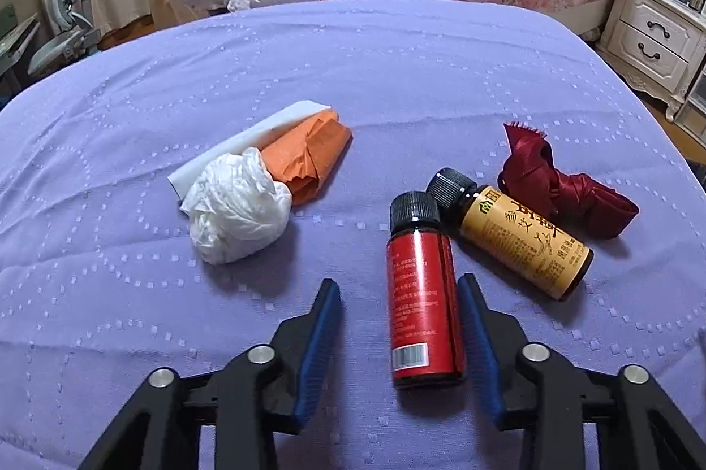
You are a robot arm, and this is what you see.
1. Can you see whether the dark red ribbon at (529, 178) or the white tissue at (237, 208) is farther from the camera?
The dark red ribbon.
2. the depth at the red bottle at (425, 336), in m?
0.10 m.
3. How far is the orange paper wrap at (300, 160) from where the picture was taken, in m?
0.15 m.
4. Hey, how wide's the red bottle at (425, 336), in m?
0.02 m.
